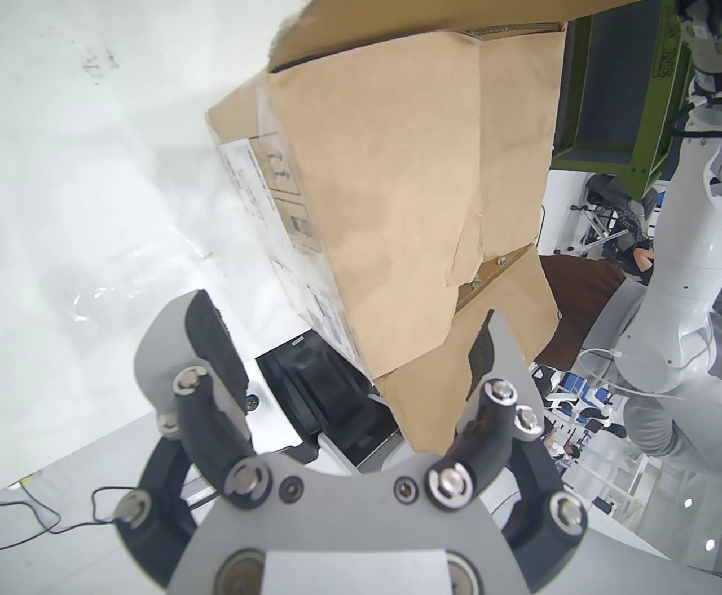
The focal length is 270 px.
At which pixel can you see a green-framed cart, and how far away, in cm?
(620, 112), 87.3 cm

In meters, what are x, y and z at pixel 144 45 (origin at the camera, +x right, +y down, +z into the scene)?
(-0.159, -0.196, 0.185)

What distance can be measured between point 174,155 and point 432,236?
0.232 metres

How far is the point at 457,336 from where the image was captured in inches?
11.53

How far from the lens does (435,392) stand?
27.9cm

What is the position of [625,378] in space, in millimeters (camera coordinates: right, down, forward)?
(697, 198, 635)

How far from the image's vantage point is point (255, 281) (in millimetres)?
317

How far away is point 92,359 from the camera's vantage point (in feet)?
0.799

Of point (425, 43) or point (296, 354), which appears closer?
point (425, 43)

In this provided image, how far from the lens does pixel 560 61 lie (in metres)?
0.228

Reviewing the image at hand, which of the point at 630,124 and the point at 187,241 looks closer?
the point at 187,241

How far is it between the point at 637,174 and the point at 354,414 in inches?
42.54

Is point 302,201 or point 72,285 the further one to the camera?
point 72,285

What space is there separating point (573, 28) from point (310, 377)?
4.896 ft

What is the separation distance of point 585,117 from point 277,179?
1.409 meters

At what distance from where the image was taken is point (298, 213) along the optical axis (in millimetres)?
166

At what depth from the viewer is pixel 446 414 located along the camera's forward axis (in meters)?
0.284

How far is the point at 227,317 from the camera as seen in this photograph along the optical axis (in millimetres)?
314
